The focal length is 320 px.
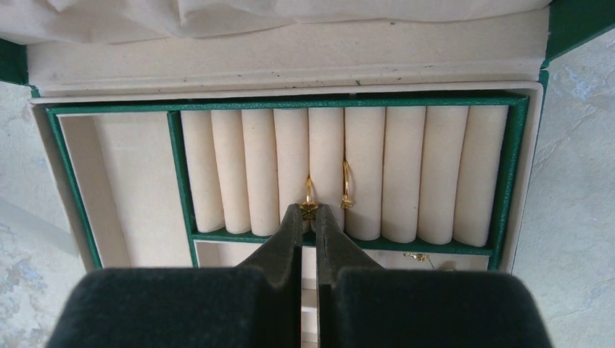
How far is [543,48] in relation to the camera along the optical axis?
107mm

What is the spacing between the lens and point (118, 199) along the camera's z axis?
0.184 meters

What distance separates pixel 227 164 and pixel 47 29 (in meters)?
0.080

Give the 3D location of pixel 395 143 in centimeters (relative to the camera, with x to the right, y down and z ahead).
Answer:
(3.5, -1.5, 13.2)

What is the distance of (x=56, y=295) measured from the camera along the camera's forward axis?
288 mm

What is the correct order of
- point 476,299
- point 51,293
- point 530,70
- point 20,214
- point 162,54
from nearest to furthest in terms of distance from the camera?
1. point 476,299
2. point 530,70
3. point 162,54
4. point 20,214
5. point 51,293

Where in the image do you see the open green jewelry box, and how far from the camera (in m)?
(519,145), 0.121 m

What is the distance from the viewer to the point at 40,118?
0.152m

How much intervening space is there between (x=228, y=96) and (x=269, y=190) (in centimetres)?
4.6

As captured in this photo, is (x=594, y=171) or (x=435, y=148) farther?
(x=594, y=171)

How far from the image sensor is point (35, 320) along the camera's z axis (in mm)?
306

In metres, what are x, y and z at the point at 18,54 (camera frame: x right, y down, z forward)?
(-0.134, -0.057, 0.142)

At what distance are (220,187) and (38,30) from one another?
0.089m

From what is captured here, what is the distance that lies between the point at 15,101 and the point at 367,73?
0.259 m

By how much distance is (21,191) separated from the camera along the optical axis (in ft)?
0.832

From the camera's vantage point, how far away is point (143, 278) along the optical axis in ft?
0.109

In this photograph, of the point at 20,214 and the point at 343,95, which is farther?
the point at 20,214

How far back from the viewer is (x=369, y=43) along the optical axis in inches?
4.63
